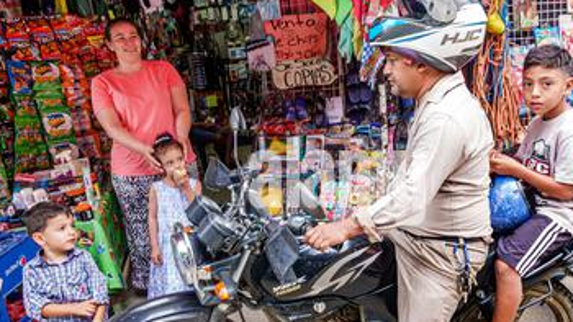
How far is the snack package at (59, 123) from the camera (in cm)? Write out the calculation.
Edges: (42, 122), (72, 122)
True size ~ 23.8 cm
Size in pixels = 72 - 42 = 30 px
Focal length ~ 540 px
Distance = focal length * true size / size in pixels = 540 * 23.8 / 30 = 428.4 cm
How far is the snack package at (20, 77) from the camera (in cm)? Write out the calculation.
Edges: (17, 60), (23, 94)
True size ~ 27.0 cm
Size in pixels = sqrt((23 - 17)**2 + (94 - 60)**2) = 35 px
Distance = focal length * true size / size in pixels = 540 * 27.0 / 35 = 416.6 cm
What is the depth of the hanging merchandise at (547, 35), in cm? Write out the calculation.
Edges: (533, 35), (560, 35)
True size ~ 21.1 cm
Size in pixels = 560 - 533 = 27 px
Distance = focal length * true size / size in pixels = 540 * 21.1 / 27 = 422.0 cm
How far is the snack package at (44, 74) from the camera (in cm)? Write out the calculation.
Edges: (31, 76), (60, 76)
True size ~ 22.4 cm
Size in pixels = 60 - 31 = 29 px
Distance = focal length * true size / size in pixels = 540 * 22.4 / 29 = 417.1 cm
